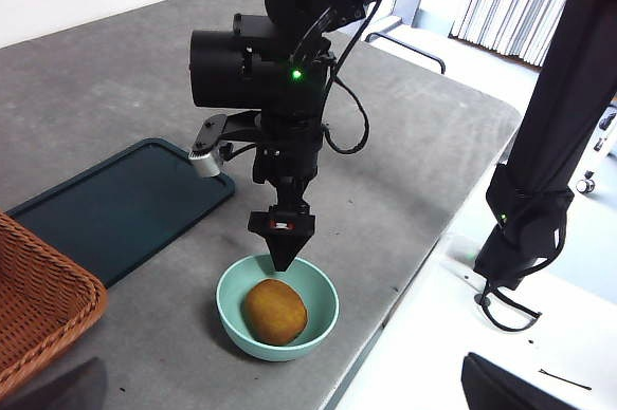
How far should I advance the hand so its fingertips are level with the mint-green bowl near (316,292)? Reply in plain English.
The mint-green bowl is 34.7 cm ahead.

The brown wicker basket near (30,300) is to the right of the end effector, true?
No

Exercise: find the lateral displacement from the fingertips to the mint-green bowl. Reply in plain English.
About 3.1 cm to the right.

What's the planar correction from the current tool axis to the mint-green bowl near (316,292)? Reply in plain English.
To line the gripper up with the mint-green bowl near (316,292) in its own frame, it should move 3.1 cm to the right and 14.1 cm down.

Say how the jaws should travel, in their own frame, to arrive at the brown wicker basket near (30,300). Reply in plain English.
Move the gripper 25.0 cm to the left, 13.7 cm down and 31.9 cm forward.

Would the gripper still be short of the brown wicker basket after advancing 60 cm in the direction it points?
No

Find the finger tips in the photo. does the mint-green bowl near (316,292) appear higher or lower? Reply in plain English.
The mint-green bowl near (316,292) is higher in the photo.

